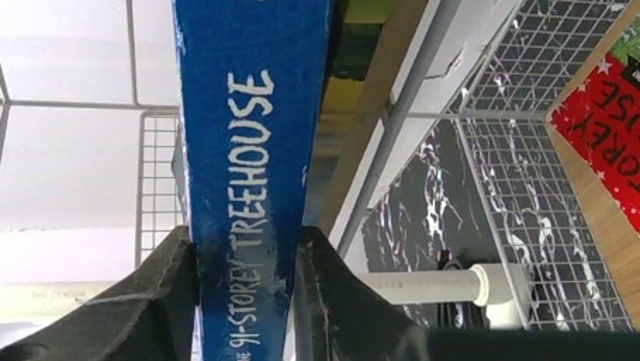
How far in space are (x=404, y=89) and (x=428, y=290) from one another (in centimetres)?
37.2

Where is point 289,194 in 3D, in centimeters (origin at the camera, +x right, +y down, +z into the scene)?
(-0.6, 0.2, 11.1)

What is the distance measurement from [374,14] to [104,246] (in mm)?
833

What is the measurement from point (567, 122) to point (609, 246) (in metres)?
0.112

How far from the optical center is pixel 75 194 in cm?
78.9

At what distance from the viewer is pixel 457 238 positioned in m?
0.647

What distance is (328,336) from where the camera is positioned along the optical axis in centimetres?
8.1

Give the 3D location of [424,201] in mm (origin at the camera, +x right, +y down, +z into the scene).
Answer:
(121, 24, 730)

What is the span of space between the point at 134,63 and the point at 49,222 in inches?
21.46

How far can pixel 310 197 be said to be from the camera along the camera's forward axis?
0.558 ft

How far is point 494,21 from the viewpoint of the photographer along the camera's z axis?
1.834 feet

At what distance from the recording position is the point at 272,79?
8.9cm

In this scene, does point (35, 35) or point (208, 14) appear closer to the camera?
point (208, 14)

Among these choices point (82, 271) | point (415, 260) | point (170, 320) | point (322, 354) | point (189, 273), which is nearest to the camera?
point (322, 354)

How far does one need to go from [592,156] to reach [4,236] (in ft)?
2.611

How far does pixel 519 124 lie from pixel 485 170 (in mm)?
72

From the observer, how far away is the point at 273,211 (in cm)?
11.4

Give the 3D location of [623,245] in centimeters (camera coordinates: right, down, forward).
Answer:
(19.2, 4.1, 40.0)

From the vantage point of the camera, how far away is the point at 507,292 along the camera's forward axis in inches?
19.95

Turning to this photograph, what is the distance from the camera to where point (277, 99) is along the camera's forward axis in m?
0.092

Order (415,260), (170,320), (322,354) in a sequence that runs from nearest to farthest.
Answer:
(322,354)
(170,320)
(415,260)

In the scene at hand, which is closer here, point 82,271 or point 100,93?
point 100,93

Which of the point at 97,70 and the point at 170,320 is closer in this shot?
the point at 170,320
